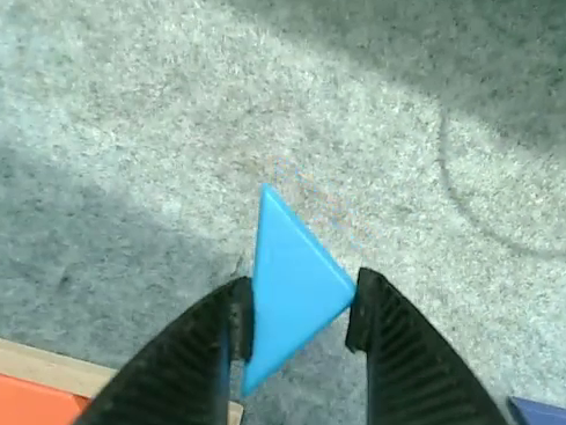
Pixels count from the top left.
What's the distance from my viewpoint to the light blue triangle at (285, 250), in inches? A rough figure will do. That's 5 in.
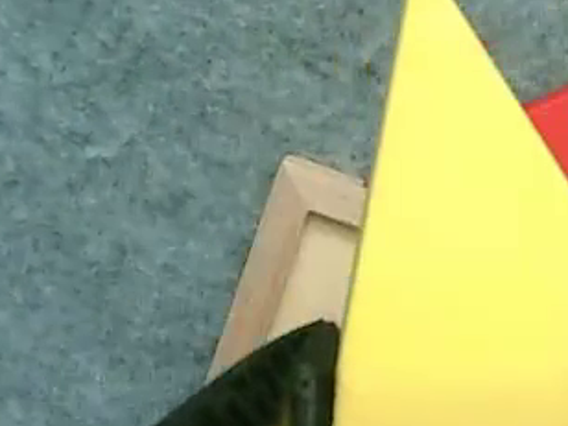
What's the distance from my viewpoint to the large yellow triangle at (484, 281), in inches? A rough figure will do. That's 5 in.
